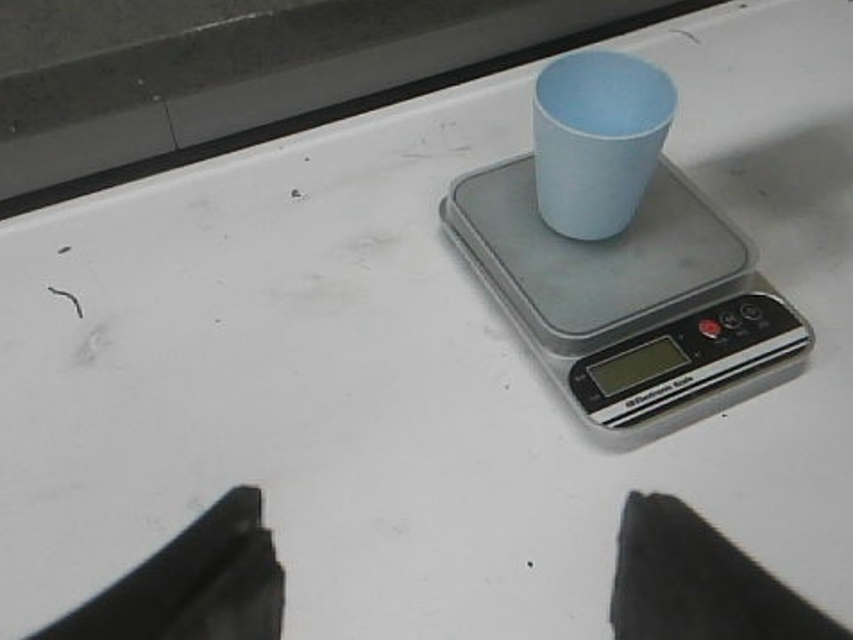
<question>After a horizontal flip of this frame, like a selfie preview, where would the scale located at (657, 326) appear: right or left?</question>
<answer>left</answer>
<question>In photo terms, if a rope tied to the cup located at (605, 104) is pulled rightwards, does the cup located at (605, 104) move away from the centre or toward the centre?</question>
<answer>away from the centre</answer>
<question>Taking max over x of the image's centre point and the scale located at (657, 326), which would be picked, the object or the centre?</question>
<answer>the object</answer>
